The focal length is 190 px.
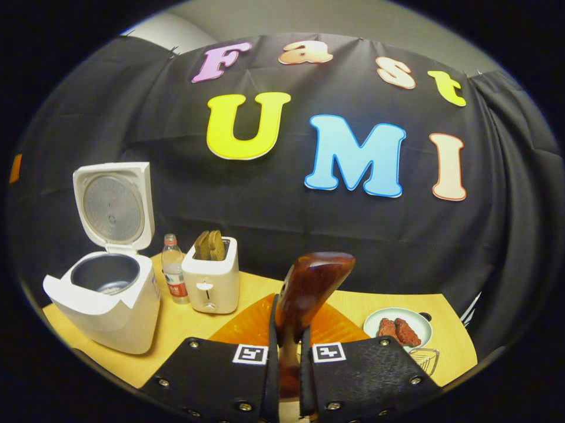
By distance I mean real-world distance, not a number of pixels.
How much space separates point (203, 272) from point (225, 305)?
0.118 meters

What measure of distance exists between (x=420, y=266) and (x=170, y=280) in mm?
820

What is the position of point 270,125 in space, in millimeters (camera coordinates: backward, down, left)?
(-586, -335, 43)

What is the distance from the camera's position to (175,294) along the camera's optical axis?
38.3 centimetres

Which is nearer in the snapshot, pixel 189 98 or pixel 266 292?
pixel 266 292

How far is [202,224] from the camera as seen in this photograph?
0.682 m

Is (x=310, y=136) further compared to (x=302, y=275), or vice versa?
(x=310, y=136)

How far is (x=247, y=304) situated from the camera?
0.446 m

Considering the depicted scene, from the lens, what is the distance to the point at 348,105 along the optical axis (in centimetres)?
53.9

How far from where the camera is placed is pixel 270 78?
564 millimetres

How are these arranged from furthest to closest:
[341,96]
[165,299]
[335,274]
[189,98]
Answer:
[189,98] → [341,96] → [165,299] → [335,274]

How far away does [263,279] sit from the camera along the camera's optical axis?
1.907 feet

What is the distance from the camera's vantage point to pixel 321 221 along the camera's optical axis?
0.611m

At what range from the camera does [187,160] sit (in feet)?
2.139

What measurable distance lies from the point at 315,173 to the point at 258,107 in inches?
13.71

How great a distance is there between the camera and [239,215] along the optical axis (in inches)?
25.73

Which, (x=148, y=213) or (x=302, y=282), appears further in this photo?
(x=148, y=213)

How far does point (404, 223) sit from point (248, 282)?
57.2 centimetres

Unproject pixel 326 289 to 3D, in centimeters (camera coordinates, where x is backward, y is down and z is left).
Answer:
(-7.2, 3.8, -1.8)

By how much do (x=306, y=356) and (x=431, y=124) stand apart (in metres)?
0.849

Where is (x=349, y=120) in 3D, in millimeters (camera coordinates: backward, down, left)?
(-548, -357, -228)

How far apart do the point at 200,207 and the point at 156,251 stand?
1.199 feet

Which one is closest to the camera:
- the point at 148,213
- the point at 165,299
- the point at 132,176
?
the point at 132,176
